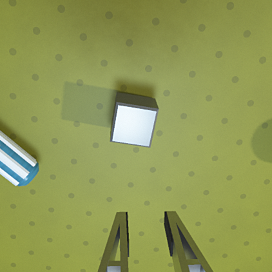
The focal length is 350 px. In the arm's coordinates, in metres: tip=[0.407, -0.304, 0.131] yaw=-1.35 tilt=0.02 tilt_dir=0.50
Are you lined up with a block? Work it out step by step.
Block: pixel (133, 120)
Where the gripper would land: (135, 133)
Gap right in the image ≈ 0.000 m
Gap up in the image ≈ 0.008 m
Image right, in the arm's axes = (cos(yaw), sin(yaw)) = (cos(-1.35), sin(-1.35)) = (0.219, -0.976)
Image up, in the arm's axes = (-sin(yaw), cos(yaw)) = (0.976, 0.219)
Move = gap right * image right + gap up * image up = 0.000 * (0.219, -0.976) + 0.008 * (0.976, 0.219) = (0.008, 0.002) m
New position = tip + move = (0.407, -0.304) + (0.008, 0.002) = (0.415, -0.302) m
Distance to move = sqrt(0.008^2 + 0.002^2) = 0.008 m
Lined up (within 0.02 m)? 0.008 < 0.02, so yes
